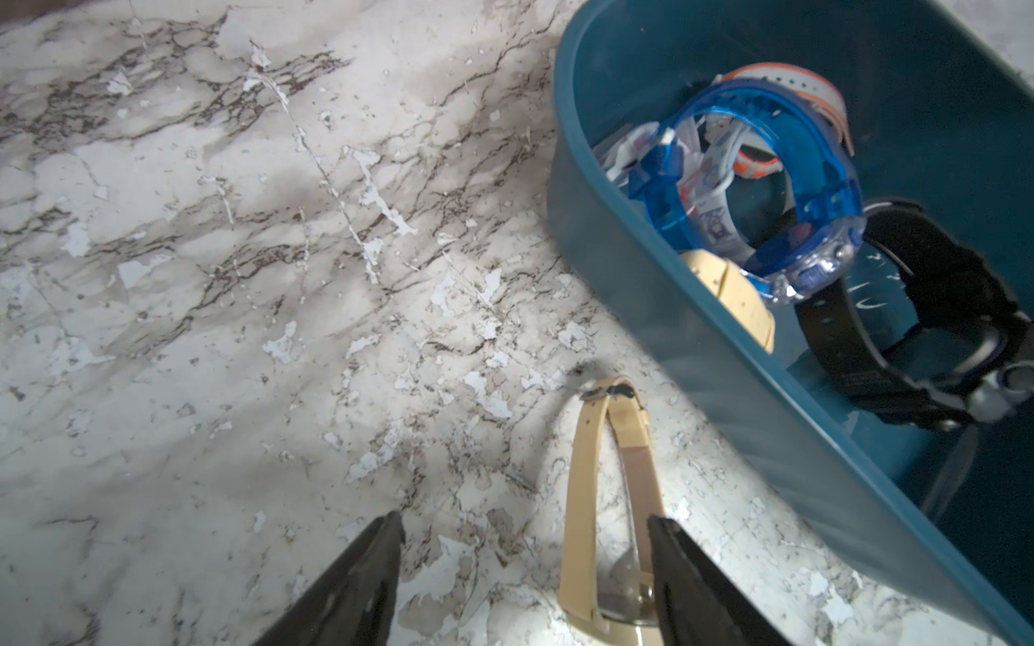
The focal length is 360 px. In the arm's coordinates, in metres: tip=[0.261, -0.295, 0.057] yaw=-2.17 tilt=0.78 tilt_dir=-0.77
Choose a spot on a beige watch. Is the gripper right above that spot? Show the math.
Beige watch: pixel (581, 503)
Where the gripper would land: (503, 507)
Offset right in the picture ≈ 0.023 m
Offset up in the picture ≈ 0.004 m
Picture right, in the arm's axes = (cos(yaw), sin(yaw)) = (cos(-2.17), sin(-2.17)) = (-0.564, -0.826)
Picture up, in the arm's axes = (-sin(yaw), cos(yaw)) = (0.826, -0.564)
Move = offset right * picture right + offset up * picture up = 0.023 * (-0.564, -0.826) + 0.004 * (0.826, -0.564) = (-0.010, -0.021) m
Target = tip + move = (0.261, -0.295) + (-0.010, -0.021) = (0.251, -0.316) m
Distance to move = sqrt((-0.010)^2 + (-0.021)^2) = 0.023 m
Lined up (within 0.02 m)? 0.023 >= 0.02, so no
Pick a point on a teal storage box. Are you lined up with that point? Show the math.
Teal storage box: pixel (700, 346)
Where the gripper would land: (503, 507)
Offset right in the picture ≈ 0.054 m
Offset up in the picture ≈ 0.047 m
Picture right, in the arm's axes = (cos(yaw), sin(yaw)) = (cos(-2.17), sin(-2.17)) = (-0.564, -0.826)
Picture up, in the arm's axes = (-sin(yaw), cos(yaw)) = (0.826, -0.564)
Move = offset right * picture right + offset up * picture up = 0.054 * (-0.564, -0.826) + 0.047 * (0.826, -0.564) = (0.008, -0.071) m
Target = tip + move = (0.261, -0.295) + (0.008, -0.071) = (0.269, -0.366) m
Distance to move = sqrt(0.008^2 + (-0.071)^2) = 0.071 m
Lined up (within 0.02 m)? 0.071 >= 0.02, so no
